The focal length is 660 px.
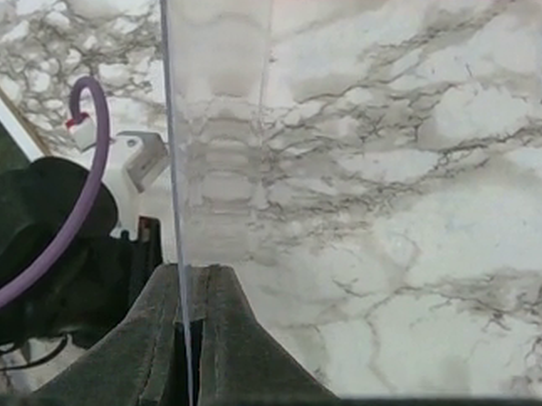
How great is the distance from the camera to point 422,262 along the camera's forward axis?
49.5 centimetres

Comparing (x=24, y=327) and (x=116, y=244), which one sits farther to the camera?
(x=116, y=244)

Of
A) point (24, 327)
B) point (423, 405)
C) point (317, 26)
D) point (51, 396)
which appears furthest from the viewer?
point (317, 26)

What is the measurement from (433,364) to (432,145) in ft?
0.529

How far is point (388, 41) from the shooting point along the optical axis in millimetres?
528

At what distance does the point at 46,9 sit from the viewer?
2.205 feet

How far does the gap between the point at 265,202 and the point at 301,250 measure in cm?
5.1

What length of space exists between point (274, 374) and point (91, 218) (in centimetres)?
27.8

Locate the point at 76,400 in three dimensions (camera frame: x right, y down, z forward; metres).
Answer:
(-0.022, 0.022, 0.073)

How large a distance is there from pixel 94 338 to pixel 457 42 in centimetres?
34.6

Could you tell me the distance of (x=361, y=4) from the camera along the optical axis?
541 millimetres

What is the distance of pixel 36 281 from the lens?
1.074 ft

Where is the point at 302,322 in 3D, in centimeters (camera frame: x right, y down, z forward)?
(2.4, 9.4, 52.3)

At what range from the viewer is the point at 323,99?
0.542m

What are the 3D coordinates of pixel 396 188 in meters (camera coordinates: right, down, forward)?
(0.095, -0.011, 0.510)

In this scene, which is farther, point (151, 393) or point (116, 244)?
point (116, 244)

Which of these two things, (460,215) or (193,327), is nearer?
(193,327)

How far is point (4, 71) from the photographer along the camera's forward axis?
2.237 feet

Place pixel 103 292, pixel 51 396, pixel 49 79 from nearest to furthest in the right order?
pixel 51 396 → pixel 103 292 → pixel 49 79

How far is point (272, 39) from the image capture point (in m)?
0.567

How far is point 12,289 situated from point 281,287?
0.252 meters

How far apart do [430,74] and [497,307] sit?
180 mm

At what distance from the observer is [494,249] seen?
0.478 metres
